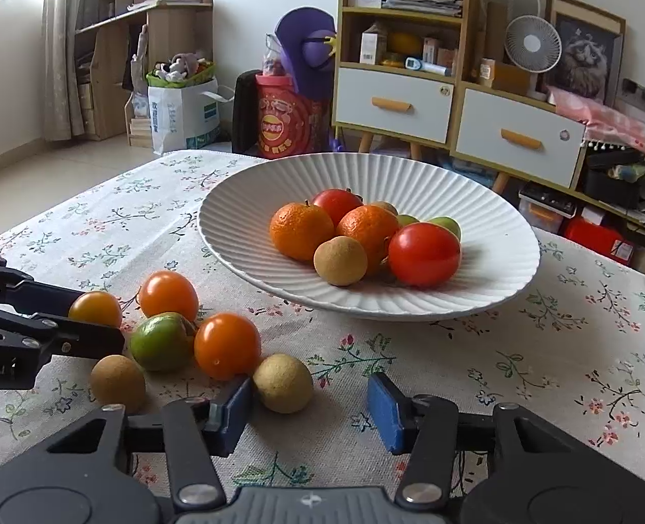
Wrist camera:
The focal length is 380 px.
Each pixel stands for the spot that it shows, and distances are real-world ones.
Input: What's the straight distance from pixel column 567, row 133 over to pixel column 604, row 440?
Output: Approx. 97.6 centimetres.
Input: Give me the range from the camera to pixel column 567, row 133.
Output: Approx. 82.7 centimetres.
Input: Find the depth of pixel column 379, row 503.
Output: Approx. 5.1 centimetres.
Input: I'd like the distance from the camera to pixel column 604, row 440.
Output: Approx. 13.4 centimetres.
Input: How much extra distance from the camera does pixel column 275, row 105 have compared with pixel column 410, row 413?
Output: Approx. 116.4 centimetres.
Input: In this picture, how far from the camera is pixel column 494, row 139?
Output: Approx. 94.8 centimetres.
